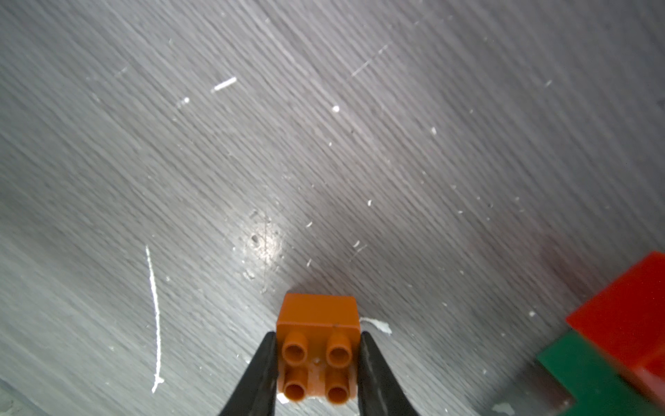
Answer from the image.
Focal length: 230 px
- Quick sanity check: is the small orange-brown brick located at column 319, row 316 closer than 3.1 centimeters to the end effector tips?
- Yes
